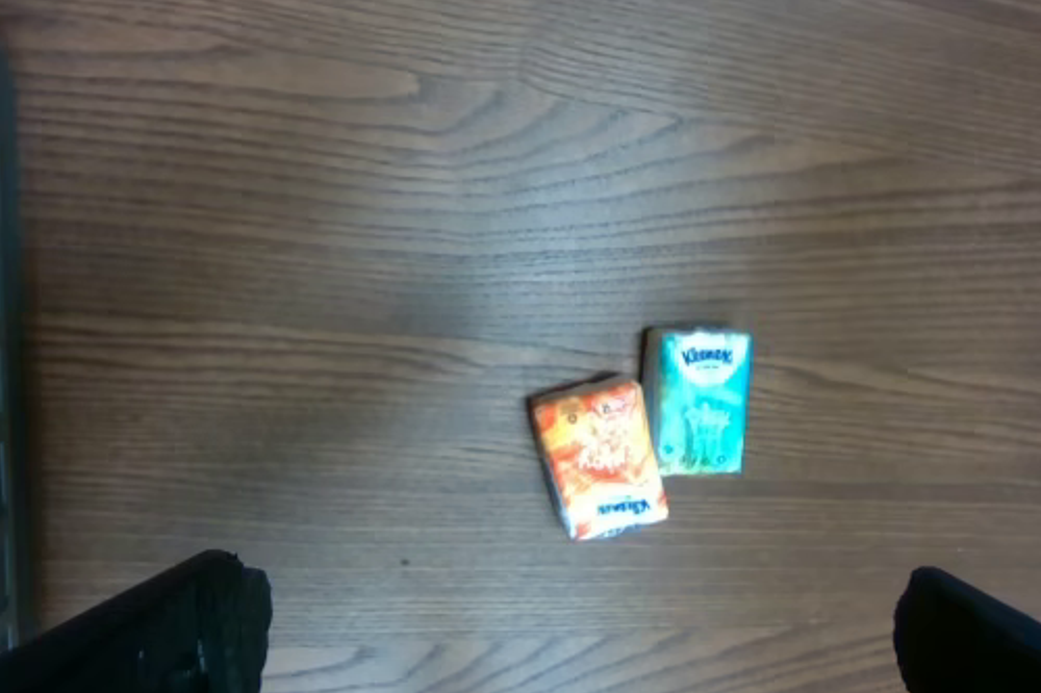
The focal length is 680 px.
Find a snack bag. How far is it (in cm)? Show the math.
Position in the image: (590, 423)
Opposite edges: (582, 385), (618, 531)
Apparent span = sqrt((618 - 582)^2 + (531 - 385)^2) = 150 px
Actual span: about 7.7 cm
Distance = focal length * actual span / apparent span = 680 * 7.7 / 150 = 34.9 cm
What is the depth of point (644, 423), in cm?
33.3
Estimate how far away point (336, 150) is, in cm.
30.7
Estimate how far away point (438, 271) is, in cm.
32.7
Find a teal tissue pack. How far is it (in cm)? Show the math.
Position in the image: (696, 356)
Opposite edges: (697, 329), (697, 473)
Apparent span = 473 - 329 = 144 px
Actual span: about 7.3 cm
Distance = focal length * actual span / apparent span = 680 * 7.3 / 144 = 34.5 cm
